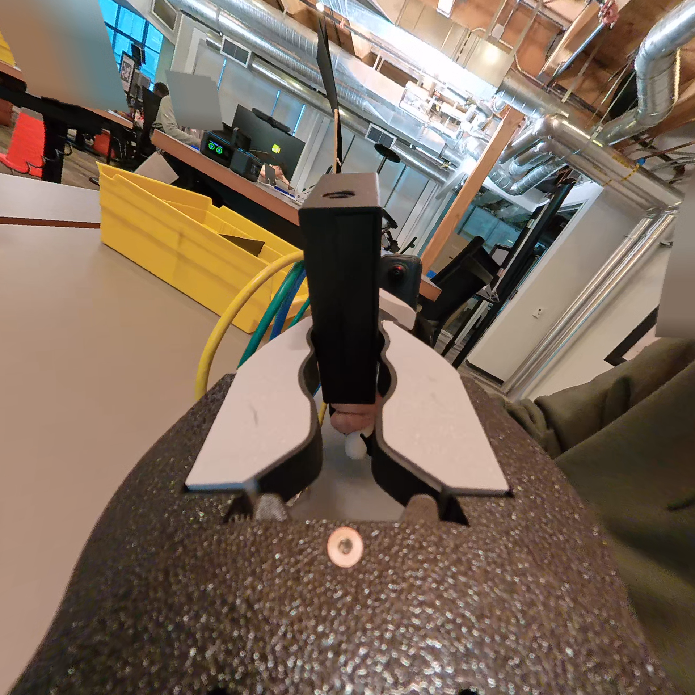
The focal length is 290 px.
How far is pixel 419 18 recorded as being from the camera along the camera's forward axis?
8.882 ft

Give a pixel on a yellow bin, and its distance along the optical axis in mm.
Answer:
[169, 240], 387 mm

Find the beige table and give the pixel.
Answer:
(93,357)

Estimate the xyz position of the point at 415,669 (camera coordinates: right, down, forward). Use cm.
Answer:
(0.9, 4.1, 3.8)

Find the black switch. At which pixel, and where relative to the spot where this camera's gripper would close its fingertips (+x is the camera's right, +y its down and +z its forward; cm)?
(341, 285), offset (-0.1, -1.1, -4.3)

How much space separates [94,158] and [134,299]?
524.9 cm

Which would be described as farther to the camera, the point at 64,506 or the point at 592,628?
the point at 64,506

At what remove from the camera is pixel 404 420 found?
0.077 m

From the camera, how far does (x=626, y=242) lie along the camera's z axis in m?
3.156

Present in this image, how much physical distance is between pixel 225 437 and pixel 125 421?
0.625 feet

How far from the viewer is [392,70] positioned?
4.633 meters

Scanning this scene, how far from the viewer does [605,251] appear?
11.097 feet

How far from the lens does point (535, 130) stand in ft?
9.351

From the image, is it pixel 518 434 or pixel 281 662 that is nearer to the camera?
pixel 281 662

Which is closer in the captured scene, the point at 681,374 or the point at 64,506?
the point at 64,506

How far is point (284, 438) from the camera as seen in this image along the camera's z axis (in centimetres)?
7.2

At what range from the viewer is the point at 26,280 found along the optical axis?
11.18 inches

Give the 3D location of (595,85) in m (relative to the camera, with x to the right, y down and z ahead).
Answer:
(2.612, -2.764, 3.073)

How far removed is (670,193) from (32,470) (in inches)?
174.72

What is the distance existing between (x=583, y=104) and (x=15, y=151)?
5.194m
